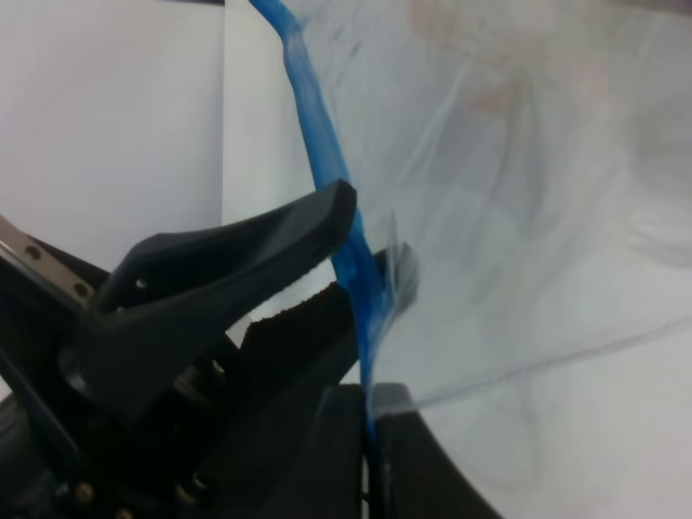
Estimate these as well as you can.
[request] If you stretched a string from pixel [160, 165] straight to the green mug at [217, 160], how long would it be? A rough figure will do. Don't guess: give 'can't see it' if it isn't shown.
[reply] can't see it
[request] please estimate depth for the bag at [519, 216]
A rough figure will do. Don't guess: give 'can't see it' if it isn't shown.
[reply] 31 centimeters.
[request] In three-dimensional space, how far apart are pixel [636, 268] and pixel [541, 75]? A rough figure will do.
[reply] 10 centimeters.
